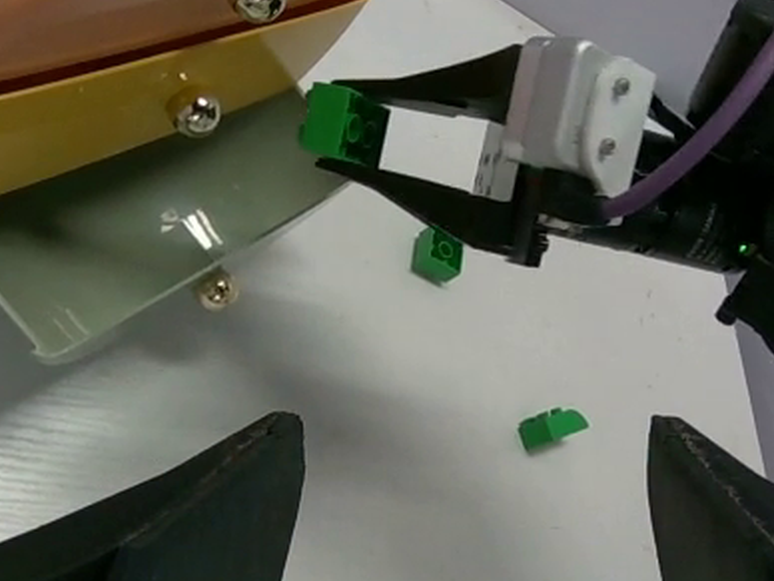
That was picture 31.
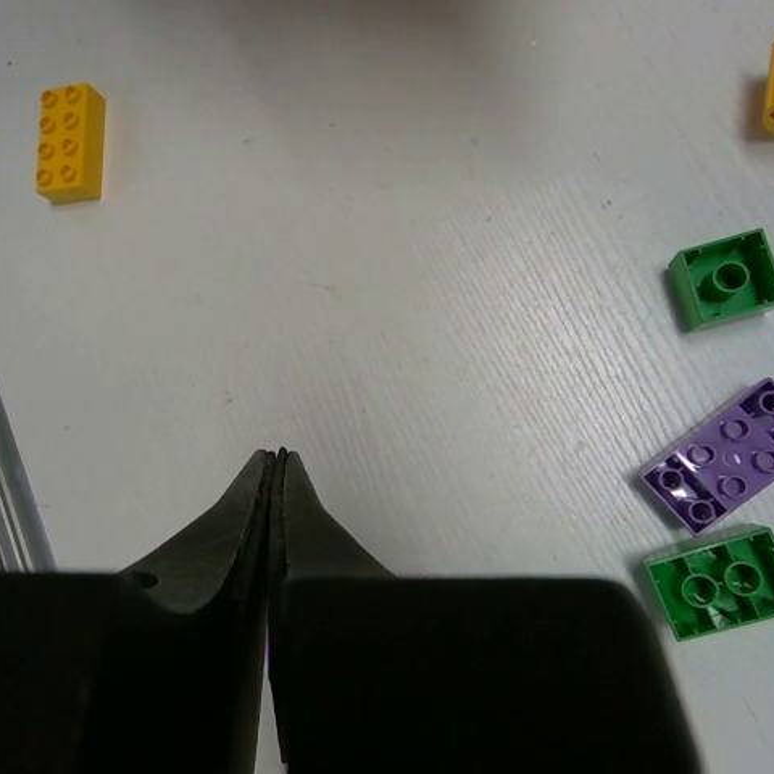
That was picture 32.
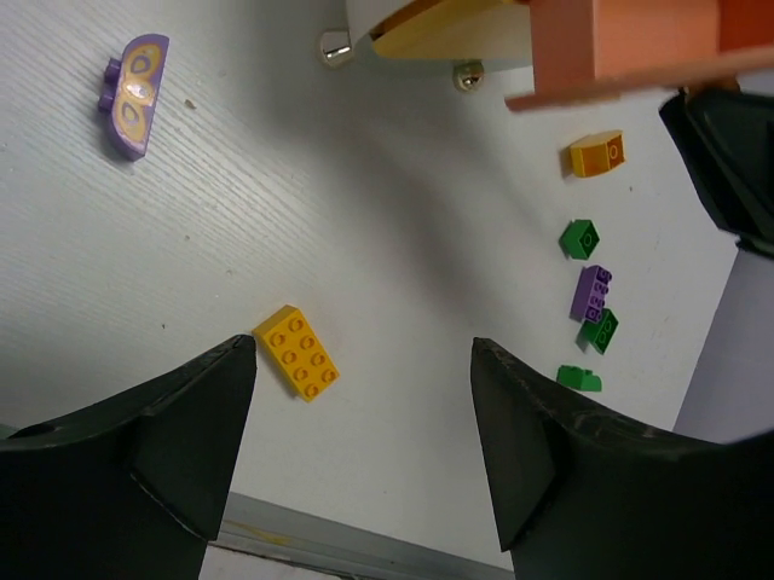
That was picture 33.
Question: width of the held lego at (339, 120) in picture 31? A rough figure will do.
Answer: 4 centimetres

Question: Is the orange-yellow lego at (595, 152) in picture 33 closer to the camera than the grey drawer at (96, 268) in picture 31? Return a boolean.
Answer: false

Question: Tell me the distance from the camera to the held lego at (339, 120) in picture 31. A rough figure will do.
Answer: 36 centimetres

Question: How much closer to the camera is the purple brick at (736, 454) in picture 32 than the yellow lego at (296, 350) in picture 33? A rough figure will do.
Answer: 8 centimetres

